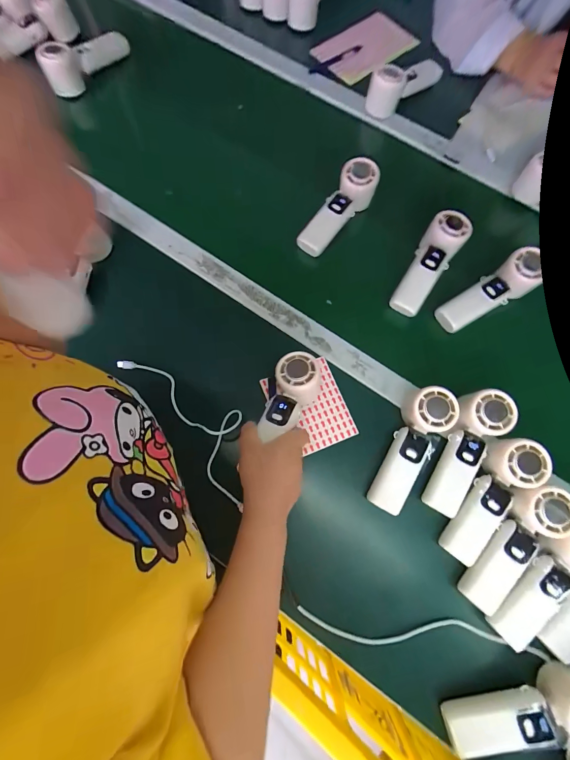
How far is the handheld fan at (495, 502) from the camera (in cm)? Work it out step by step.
Opposite edges: (537, 442), (443, 549)
Physical size ≈ 17.5 cm
Size in the image = √((537 − 443)² + (549 − 442)²) = 142 px
Focal length ≈ 310 px
Distance from the camera = focal length × physical size ÷ size in the image = 310 × 17.5 ÷ 142 = 38.2 cm
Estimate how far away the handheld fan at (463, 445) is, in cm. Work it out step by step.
Opposite edges: (504, 392), (428, 507)
Physical size ≈ 17.4 cm
Size in the image = √((504 − 428)² + (507 − 392)²) = 138 px
Distance from the camera = focal length × physical size ÷ size in the image = 310 × 17.4 ÷ 138 = 39.1 cm
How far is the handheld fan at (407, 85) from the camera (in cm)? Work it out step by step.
Opposite edges: (366, 112), (436, 62)
Physical size ≈ 16.5 cm
Size in the image = √((436 − 366)² + (112 − 62)²) = 86 px
Distance from the camera = focal length × physical size ÷ size in the image = 310 × 16.5 ÷ 86 = 59.5 cm
